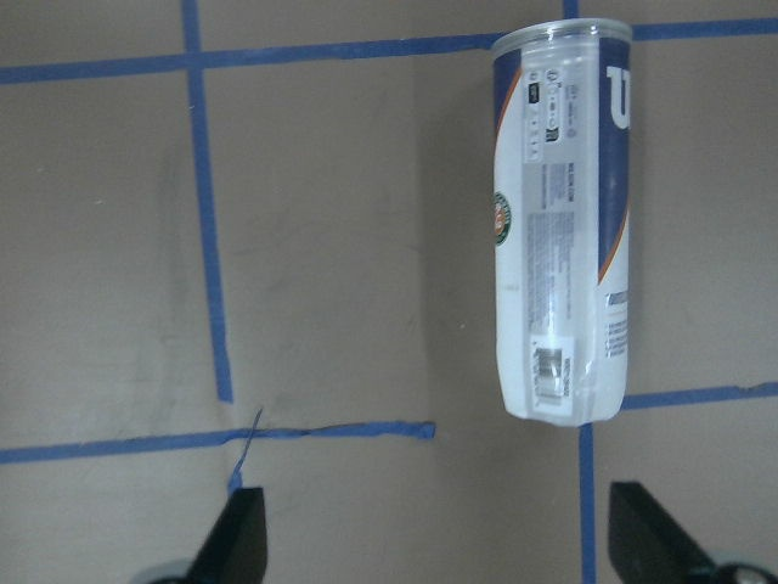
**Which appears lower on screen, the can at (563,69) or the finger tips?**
The finger tips.

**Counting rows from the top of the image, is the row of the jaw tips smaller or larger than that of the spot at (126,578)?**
Smaller.

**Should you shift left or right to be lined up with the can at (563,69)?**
Right.

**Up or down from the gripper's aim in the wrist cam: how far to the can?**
Up 6.2 inches.

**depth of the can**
~11.3 inches.

